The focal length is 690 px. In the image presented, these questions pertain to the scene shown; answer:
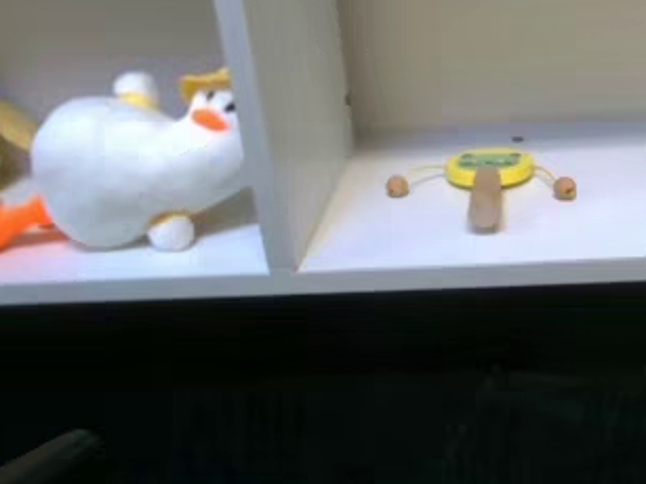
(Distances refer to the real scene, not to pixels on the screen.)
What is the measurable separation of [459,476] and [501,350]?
3.76 inches

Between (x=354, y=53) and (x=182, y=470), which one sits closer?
(x=182, y=470)

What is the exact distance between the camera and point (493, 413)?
338mm

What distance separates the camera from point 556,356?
0.37 m

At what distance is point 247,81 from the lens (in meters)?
0.29

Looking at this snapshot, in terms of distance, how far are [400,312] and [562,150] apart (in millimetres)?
145

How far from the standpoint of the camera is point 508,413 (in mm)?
336

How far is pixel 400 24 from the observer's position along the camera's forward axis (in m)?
0.45

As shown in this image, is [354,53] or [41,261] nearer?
[41,261]

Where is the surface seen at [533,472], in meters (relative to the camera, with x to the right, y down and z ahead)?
(0.095, 0.104, 0.300)

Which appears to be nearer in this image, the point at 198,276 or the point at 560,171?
the point at 198,276

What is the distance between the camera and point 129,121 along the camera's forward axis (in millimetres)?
359

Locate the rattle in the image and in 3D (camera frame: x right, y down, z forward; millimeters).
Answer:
(485, 186), at (86, -30, 357)

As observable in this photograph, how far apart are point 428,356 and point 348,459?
8.5 centimetres

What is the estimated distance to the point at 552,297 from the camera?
16.48 inches

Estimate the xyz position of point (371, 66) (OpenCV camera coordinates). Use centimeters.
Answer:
(3.5, -12.0, 47.2)

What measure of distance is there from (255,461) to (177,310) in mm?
171

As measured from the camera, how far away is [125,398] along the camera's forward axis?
0.41 m
